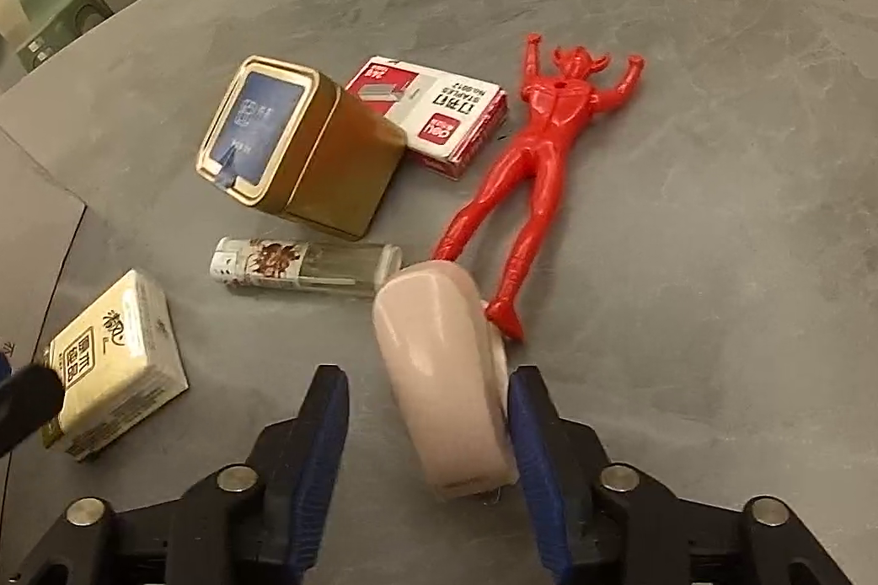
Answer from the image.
When painting this scene from back to front, would the lighter be painted before the pink stapler?
A. yes
B. no
A
After a 90-degree counterclockwise rotation of the image, is the pink stapler positioned below or above the lighter?
A. above
B. below
A
Someone faces the lens and wants the lighter. Starting from the pink stapler, which way should they reach, their left or right?
A. right
B. left
A
Using screen coordinates where y increases downward, is the dy needed to move a cursor from the lighter to the pink stapler negative or positive?
A. positive
B. negative
A
Does reaching the lighter with the camera take a longer move than reaching the pink stapler?
A. yes
B. no
A
